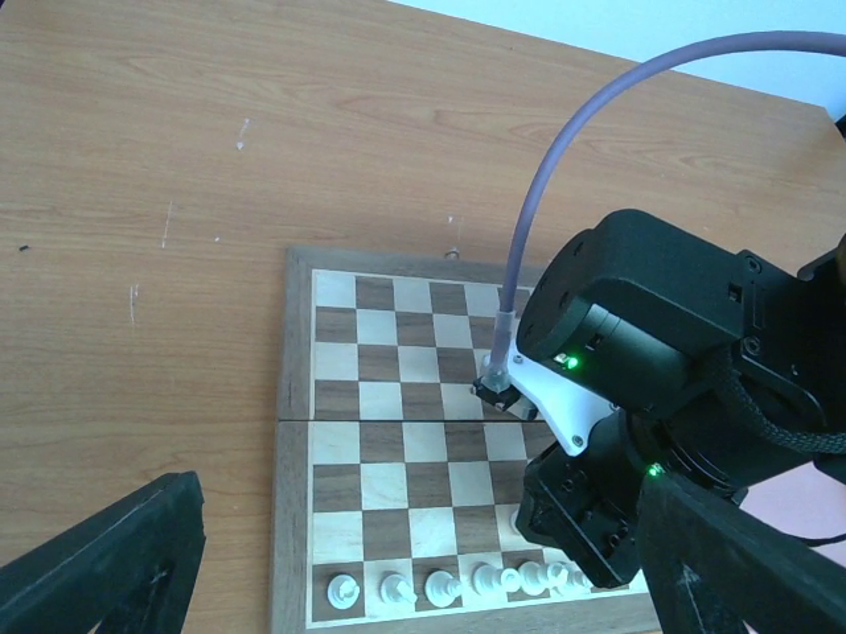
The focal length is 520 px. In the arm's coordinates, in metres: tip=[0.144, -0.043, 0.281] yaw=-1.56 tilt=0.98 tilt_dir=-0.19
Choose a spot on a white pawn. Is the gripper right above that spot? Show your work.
White pawn: pixel (444, 588)
Where the gripper would land: (302, 578)
Gap right in the image ~ 0.085 m
Gap up in the image ~ -0.005 m
Image right, in the arm's axes = (cos(yaw), sin(yaw)) = (cos(-1.56), sin(-1.56)) = (0.011, -1.000)
Image up, in the arm's axes = (-sin(yaw), cos(yaw)) = (1.000, 0.011)
Move = gap right * image right + gap up * image up = 0.085 * (0.011, -1.000) + (-0.005) * (1.000, 0.011) = (-0.004, -0.085) m
New position = tip + move = (0.144, -0.043) + (-0.004, -0.085) = (0.140, -0.128) m
Length of the move = sqrt((-0.004)**2 + (-0.085)**2) = 0.085 m
Lined up (within 0.02 m)? 0.085 >= 0.02, so no
